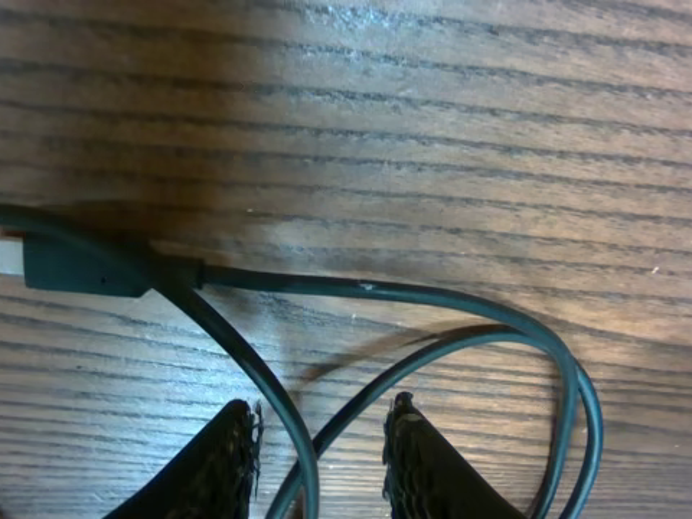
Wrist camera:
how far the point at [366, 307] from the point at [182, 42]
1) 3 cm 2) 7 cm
2) 7 cm
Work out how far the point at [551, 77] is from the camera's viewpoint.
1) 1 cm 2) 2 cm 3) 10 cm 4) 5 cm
3) 10 cm
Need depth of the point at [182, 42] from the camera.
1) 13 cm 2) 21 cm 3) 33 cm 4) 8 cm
4) 8 cm
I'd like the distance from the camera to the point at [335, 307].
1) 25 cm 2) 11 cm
2) 11 cm
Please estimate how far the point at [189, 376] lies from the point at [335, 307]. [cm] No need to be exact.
4 cm.
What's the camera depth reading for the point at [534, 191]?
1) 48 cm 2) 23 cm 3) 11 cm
3) 11 cm
